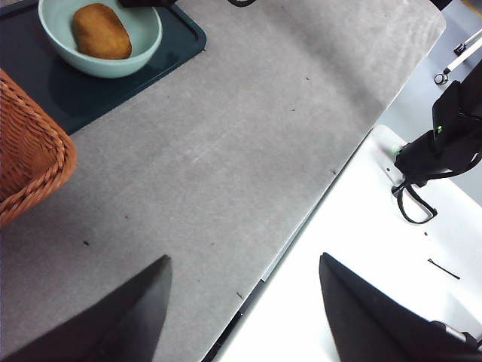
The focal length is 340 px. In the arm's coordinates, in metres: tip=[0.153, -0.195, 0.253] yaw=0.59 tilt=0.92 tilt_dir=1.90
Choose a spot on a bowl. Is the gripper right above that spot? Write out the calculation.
Bowl: pixel (144, 56)
Going straight down, the gripper lands at: (166, 334)
Gap right in the picture ~ -0.063 m
Gap up in the picture ~ 0.262 m
Picture right, in the arm's axes = (cos(yaw), sin(yaw)) = (cos(0.59), sin(0.59)) = (0.831, 0.556)
Picture up, in the arm's axes = (-sin(yaw), cos(yaw)) = (-0.556, 0.831)
Move = gap right * picture right + gap up * picture up = -0.063 * (0.831, 0.556) + 0.262 * (-0.556, 0.831) = (-0.198, 0.183) m
Target = tip + move = (0.153, -0.195) + (-0.198, 0.183) = (-0.045, -0.012) m
Distance to move = sqrt((-0.198)**2 + 0.183**2) = 0.270 m
Lined up (within 0.02 m)? 0.270 >= 0.02, so no
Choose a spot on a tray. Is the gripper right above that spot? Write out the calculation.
Tray: pixel (97, 87)
Going straight down, the gripper lands at: (166, 334)
Gap right in the picture ~ -0.110 m
Gap up in the picture ~ 0.253 m
Picture right, in the arm's axes = (cos(yaw), sin(yaw)) = (cos(0.59), sin(0.59)) = (0.831, 0.556)
Picture up, in the arm's axes = (-sin(yaw), cos(yaw)) = (-0.556, 0.831)
Move = gap right * picture right + gap up * picture up = -0.110 * (0.831, 0.556) + 0.253 * (-0.556, 0.831) = (-0.232, 0.149) m
Target = tip + move = (0.153, -0.195) + (-0.232, 0.149) = (-0.079, -0.046) m
Distance to move = sqrt((-0.232)**2 + 0.149**2) = 0.276 m
Lined up (within 0.02 m)? 0.276 >= 0.02, so no
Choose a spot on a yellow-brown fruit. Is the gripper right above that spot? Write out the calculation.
Yellow-brown fruit: pixel (101, 31)
Going straight down, the gripper lands at: (166, 334)
Gap right in the picture ~ -0.111 m
Gap up in the picture ~ 0.287 m
Picture right, in the arm's axes = (cos(yaw), sin(yaw)) = (cos(0.59), sin(0.59)) = (0.831, 0.556)
Picture up, in the arm's axes = (-sin(yaw), cos(yaw)) = (-0.556, 0.831)
Move = gap right * picture right + gap up * picture up = -0.111 * (0.831, 0.556) + 0.287 * (-0.556, 0.831) = (-0.252, 0.177) m
Target = tip + move = (0.153, -0.195) + (-0.252, 0.177) = (-0.099, -0.018) m
Distance to move = sqrt((-0.252)**2 + 0.177**2) = 0.308 m
Lined up (within 0.02 m)? 0.308 >= 0.02, so no
